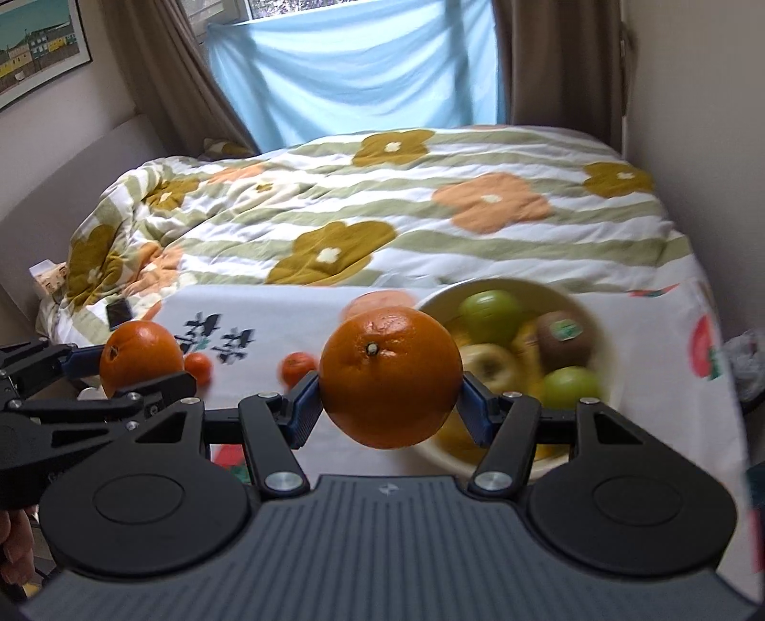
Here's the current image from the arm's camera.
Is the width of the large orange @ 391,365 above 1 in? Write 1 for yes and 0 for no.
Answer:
1
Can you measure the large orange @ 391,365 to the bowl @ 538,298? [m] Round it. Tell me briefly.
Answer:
Going straight from the large orange @ 391,365 to the bowl @ 538,298 covers 0.26 m.
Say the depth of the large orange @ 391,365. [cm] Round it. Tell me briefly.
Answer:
Measured from the camera, the large orange @ 391,365 is 11 cm away.
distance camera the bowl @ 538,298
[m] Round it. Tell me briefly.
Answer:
Looking through the camera, the bowl @ 538,298 is about 0.33 m away.
